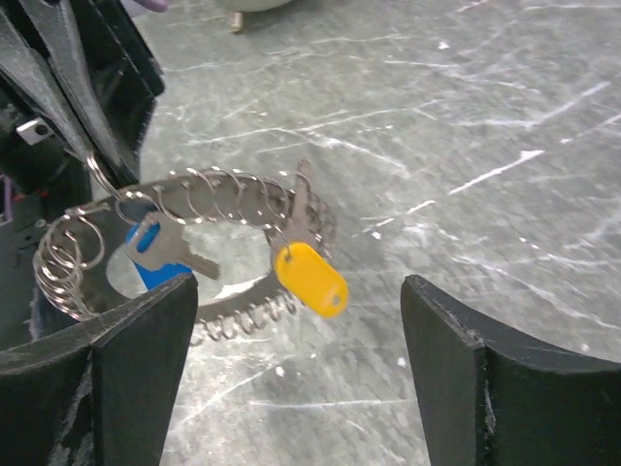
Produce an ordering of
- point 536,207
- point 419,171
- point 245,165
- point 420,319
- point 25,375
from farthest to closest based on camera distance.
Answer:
point 245,165, point 419,171, point 536,207, point 420,319, point 25,375

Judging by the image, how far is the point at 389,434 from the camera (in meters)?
0.296

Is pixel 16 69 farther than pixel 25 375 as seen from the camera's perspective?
Yes

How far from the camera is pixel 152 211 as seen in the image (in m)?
0.167

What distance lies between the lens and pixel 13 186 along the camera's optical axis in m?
0.470

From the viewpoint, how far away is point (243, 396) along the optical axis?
0.328 metres

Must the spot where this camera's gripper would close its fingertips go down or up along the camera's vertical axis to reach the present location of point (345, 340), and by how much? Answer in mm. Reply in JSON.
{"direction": "down", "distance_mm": 67}

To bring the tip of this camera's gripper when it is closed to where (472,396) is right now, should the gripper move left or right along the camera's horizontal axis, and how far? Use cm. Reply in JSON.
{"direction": "right", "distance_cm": 3.6}

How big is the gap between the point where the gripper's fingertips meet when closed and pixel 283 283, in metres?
0.027

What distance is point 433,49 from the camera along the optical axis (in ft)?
1.579

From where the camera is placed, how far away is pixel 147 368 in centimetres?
10.6

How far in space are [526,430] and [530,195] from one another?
35.1 cm

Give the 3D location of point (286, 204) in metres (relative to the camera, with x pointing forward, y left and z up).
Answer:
(0.180, 0.010, 0.012)

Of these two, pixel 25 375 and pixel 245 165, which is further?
pixel 245 165

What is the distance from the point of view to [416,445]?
29.0cm

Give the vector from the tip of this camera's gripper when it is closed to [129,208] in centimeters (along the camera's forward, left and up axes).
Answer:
(1.5, 6.6, 2.8)

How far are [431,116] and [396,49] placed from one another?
4.52 inches

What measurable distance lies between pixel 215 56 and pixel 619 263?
0.500 m

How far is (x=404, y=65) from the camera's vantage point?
0.476 meters

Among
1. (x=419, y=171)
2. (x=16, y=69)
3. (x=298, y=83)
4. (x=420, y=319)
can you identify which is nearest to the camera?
(x=420, y=319)

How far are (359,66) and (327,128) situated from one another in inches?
3.95

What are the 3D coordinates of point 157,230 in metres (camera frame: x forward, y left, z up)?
(0.169, 0.061, 0.001)

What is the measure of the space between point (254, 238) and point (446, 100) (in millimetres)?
247

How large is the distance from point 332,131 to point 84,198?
280 millimetres

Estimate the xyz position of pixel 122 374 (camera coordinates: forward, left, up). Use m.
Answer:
(0.092, 0.041, -0.031)

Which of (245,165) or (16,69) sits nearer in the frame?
(16,69)

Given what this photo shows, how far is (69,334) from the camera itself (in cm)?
9.3
